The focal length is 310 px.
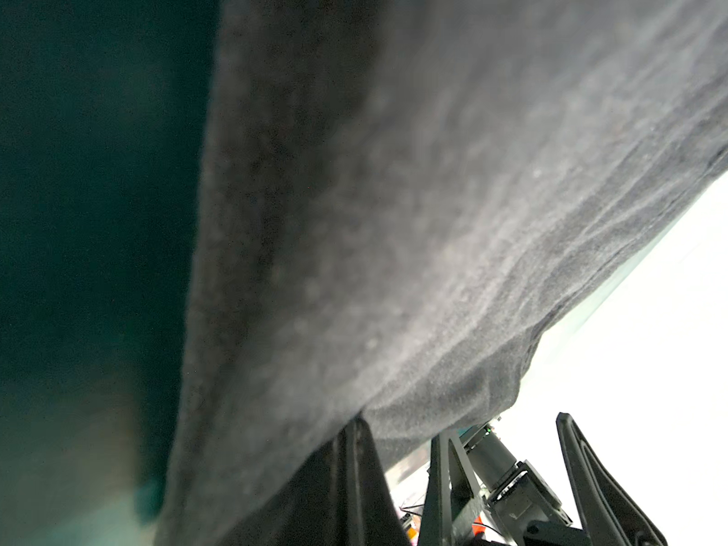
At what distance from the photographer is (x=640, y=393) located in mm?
720

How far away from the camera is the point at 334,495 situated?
6.9 centimetres

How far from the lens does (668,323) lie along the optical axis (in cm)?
70.3

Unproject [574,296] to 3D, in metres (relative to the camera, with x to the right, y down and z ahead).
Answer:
(0.103, 0.011, 0.156)

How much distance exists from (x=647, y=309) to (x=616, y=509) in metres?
0.722

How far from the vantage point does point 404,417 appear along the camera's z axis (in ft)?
0.410

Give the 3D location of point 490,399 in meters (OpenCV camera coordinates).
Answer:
(0.068, 0.064, 0.170)

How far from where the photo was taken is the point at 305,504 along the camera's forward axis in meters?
0.064

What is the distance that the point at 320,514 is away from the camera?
0.062 m

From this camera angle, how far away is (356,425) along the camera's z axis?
0.091m

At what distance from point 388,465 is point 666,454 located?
0.882 meters

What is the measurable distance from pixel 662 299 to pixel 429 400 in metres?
0.860

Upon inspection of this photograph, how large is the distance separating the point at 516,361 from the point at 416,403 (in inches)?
2.73

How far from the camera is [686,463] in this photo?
26.19 inches

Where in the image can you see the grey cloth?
[387, 236]

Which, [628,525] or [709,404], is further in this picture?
[709,404]

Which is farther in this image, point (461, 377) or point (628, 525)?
point (628, 525)
